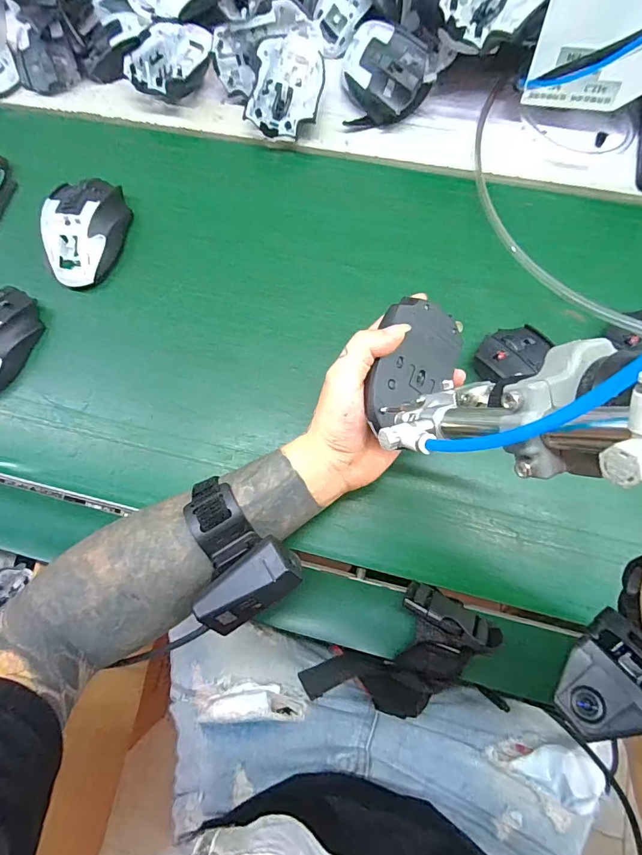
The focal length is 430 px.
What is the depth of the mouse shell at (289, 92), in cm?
45.2
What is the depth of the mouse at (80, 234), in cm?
43.1
